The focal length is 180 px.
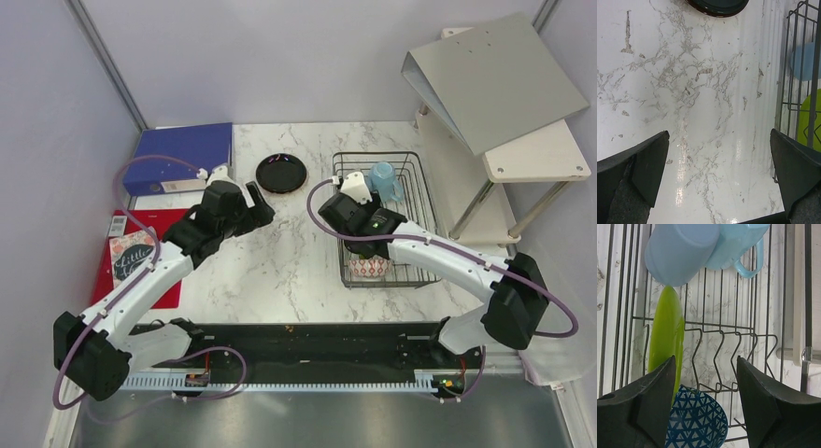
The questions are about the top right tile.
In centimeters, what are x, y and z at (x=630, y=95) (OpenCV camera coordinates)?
(-11.7, -2.5, 28.1)

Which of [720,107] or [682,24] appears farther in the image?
[720,107]

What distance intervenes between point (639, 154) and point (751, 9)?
0.359 metres

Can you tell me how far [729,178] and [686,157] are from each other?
0.102 metres

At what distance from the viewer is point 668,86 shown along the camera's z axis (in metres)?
0.302

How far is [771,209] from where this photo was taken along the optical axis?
40.6 cm

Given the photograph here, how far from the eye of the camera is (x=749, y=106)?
365 millimetres

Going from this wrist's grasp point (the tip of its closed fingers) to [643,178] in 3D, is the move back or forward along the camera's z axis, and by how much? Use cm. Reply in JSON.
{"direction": "back", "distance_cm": 4.6}

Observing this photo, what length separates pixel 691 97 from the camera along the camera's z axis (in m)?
0.317

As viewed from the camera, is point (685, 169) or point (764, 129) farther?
point (764, 129)

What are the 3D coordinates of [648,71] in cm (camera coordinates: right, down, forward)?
(-9.3, -6.3, 28.8)

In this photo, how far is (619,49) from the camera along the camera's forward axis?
27.1cm

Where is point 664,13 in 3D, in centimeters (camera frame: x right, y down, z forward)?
(-7.1, -15.5, 29.2)

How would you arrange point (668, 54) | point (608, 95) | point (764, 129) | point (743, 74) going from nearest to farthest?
point (608, 95) → point (668, 54) → point (743, 74) → point (764, 129)

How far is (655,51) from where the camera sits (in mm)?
291

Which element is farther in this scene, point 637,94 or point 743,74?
point 743,74

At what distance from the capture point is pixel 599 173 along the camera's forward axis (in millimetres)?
71

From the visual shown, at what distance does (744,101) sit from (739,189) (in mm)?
179

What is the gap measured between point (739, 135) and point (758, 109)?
0.221 ft

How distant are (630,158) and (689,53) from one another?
0.250 meters

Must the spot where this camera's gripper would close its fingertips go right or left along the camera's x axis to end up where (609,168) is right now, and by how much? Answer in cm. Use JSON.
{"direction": "left", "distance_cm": 5.0}

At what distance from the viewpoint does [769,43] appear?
0.376m

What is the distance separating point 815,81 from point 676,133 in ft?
0.788

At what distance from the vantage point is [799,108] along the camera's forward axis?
37.4 centimetres

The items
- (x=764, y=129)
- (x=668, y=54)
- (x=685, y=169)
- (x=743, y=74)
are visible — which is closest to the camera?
(x=668, y=54)

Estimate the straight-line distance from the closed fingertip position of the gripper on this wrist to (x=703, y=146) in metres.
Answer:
0.188

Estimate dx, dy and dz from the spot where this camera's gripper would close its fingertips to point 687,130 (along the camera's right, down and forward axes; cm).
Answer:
(-4.4, 1.3, 16.9)
